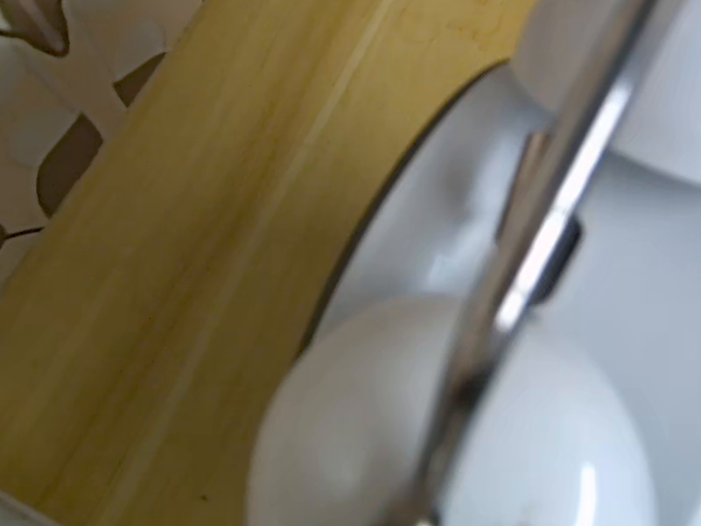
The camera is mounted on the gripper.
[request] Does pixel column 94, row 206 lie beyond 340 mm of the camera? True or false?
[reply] False
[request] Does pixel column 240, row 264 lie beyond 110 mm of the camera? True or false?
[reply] True
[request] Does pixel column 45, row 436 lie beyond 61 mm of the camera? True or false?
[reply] True
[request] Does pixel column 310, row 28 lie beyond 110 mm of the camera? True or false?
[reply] True
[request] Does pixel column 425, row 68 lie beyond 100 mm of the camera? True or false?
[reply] True
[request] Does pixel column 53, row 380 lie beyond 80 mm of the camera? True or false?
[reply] True
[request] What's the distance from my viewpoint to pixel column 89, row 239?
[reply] 165 mm
